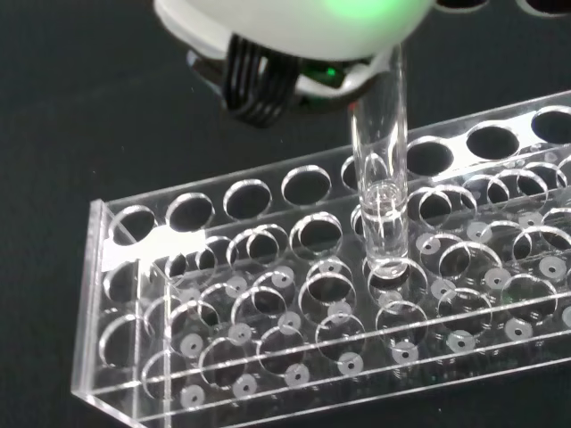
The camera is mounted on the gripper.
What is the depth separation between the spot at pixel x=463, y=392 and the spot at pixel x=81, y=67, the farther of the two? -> 0.183 m
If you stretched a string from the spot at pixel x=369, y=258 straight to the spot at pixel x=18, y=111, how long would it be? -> 0.311 m
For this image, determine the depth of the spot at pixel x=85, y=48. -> 0.423 m
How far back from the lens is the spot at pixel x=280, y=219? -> 0.212 m
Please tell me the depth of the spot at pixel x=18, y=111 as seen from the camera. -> 0.396 m
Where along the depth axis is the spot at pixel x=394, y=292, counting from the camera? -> 0.203 m
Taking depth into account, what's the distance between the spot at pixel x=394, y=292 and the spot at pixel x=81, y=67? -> 0.317 m
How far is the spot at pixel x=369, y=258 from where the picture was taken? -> 0.201 m
